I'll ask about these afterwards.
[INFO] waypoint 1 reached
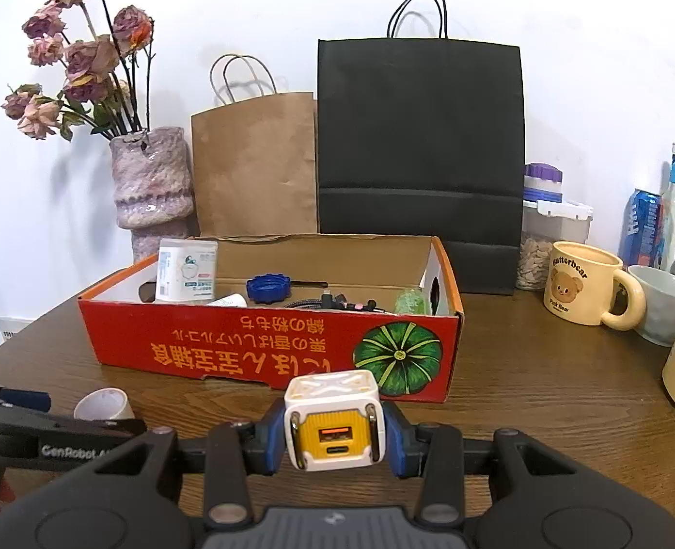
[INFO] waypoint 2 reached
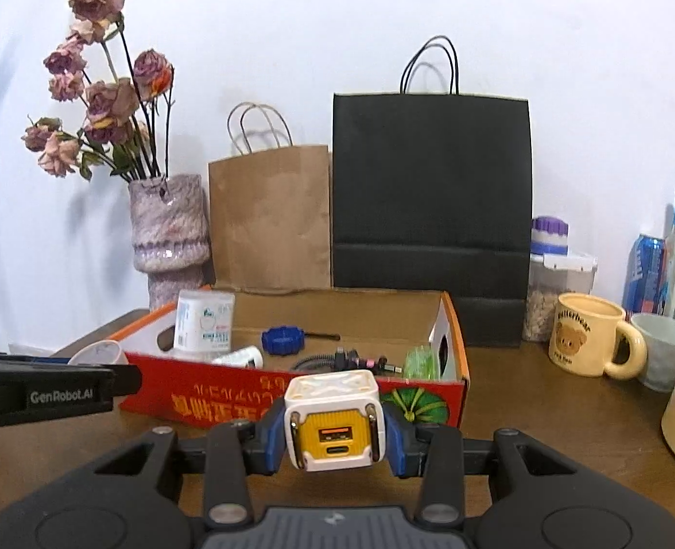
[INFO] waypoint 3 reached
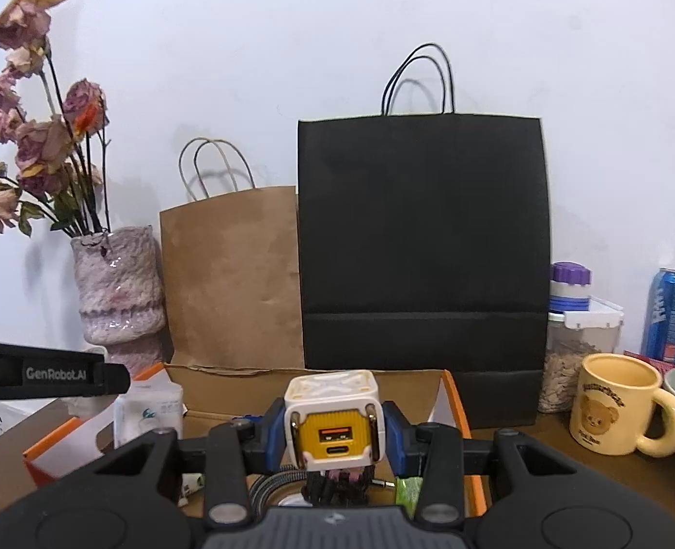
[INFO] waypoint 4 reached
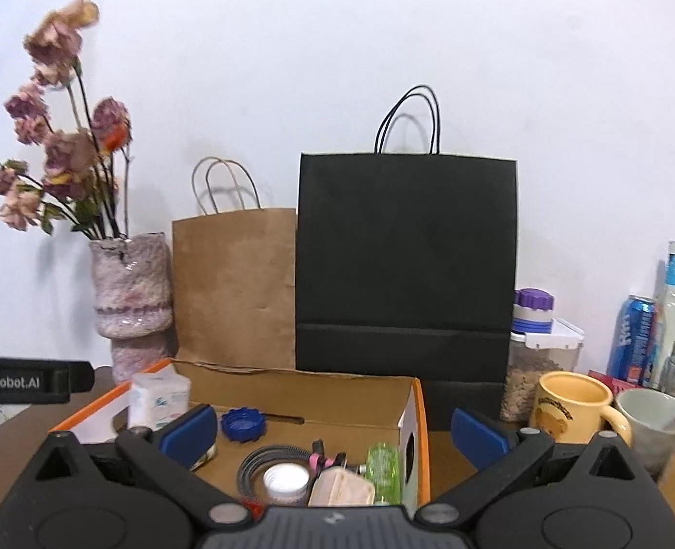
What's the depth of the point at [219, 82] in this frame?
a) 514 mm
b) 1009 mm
a) 514 mm
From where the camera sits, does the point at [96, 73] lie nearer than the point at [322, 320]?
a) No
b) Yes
a) No
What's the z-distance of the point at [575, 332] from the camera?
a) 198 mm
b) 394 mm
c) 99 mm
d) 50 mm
b) 394 mm
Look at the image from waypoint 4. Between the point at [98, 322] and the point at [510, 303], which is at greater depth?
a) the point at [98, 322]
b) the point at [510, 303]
a) the point at [98, 322]
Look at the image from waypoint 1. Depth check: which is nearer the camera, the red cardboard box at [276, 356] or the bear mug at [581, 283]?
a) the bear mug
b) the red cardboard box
b) the red cardboard box
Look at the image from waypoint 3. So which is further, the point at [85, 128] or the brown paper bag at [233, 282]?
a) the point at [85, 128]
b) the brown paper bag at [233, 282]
b) the brown paper bag at [233, 282]
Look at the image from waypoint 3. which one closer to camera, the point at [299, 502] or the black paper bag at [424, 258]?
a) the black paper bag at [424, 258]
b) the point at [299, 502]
b) the point at [299, 502]
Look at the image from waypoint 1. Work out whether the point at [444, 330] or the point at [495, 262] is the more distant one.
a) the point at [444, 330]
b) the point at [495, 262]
b) the point at [495, 262]
